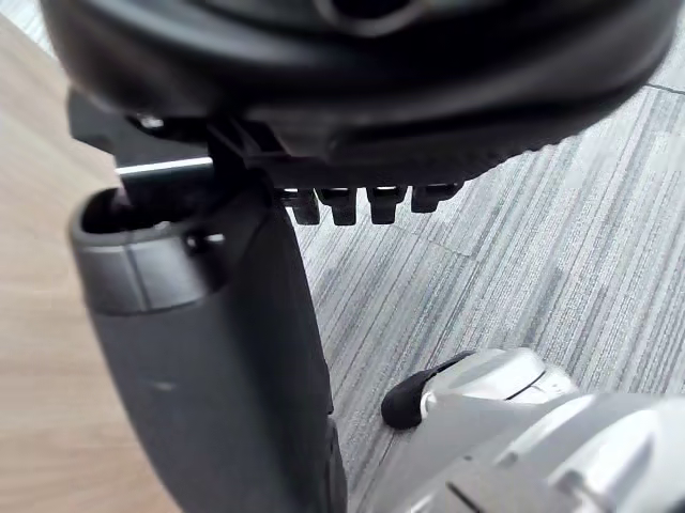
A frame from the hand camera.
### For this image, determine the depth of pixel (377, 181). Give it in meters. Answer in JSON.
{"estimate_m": 0.082}

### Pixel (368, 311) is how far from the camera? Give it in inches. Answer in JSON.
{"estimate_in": 23.3}

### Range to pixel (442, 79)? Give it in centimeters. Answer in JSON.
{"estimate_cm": 4.5}

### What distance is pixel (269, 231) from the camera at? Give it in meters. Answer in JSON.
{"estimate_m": 0.061}

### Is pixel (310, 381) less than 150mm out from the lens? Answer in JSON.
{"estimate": true}

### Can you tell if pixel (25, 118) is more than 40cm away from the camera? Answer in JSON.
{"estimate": false}

